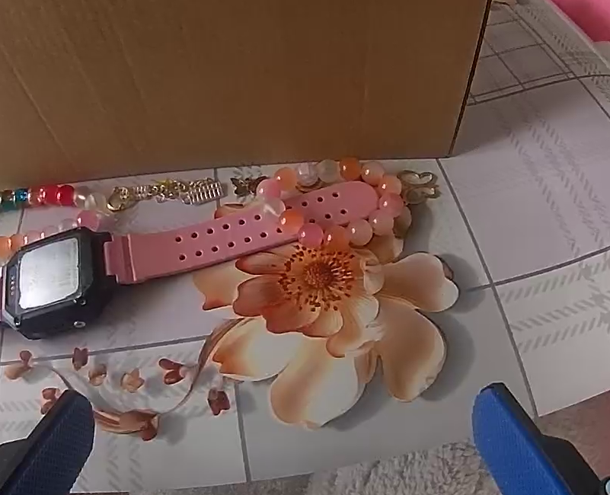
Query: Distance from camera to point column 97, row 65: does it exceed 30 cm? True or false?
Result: false
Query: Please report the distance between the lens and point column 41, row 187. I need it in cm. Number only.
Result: 19.9
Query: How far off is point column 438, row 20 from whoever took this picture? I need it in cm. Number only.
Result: 14.3
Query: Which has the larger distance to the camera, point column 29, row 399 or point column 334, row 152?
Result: point column 334, row 152
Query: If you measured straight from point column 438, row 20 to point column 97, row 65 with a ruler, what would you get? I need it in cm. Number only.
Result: 12.2
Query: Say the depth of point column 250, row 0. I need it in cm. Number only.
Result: 13.4
